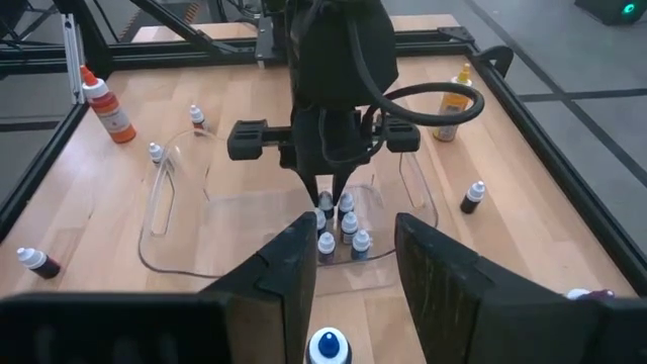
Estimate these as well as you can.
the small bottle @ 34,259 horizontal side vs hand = Left
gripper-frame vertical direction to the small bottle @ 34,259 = Down
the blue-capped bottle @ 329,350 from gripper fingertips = 15.4 centimetres
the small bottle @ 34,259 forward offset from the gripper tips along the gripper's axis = 19.3 centimetres
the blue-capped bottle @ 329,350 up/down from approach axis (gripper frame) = Down: 13.4 centimetres
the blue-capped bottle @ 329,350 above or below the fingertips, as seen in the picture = Below
